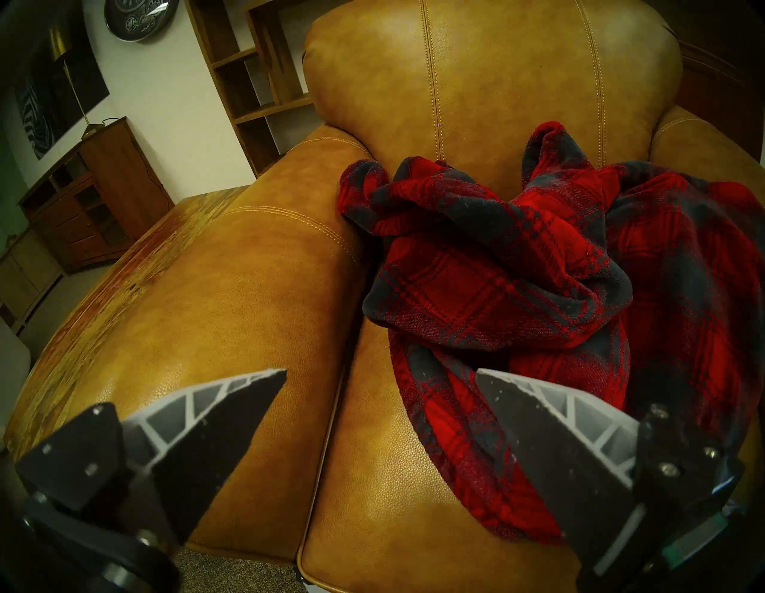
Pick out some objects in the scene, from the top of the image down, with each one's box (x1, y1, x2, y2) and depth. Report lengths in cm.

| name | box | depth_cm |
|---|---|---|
| tan leather armchair | [9, 0, 765, 593] | 27.6 |
| wooden bookshelf | [186, 0, 312, 176] | 115.0 |
| red plaid blanket | [339, 122, 765, 541] | 25.6 |

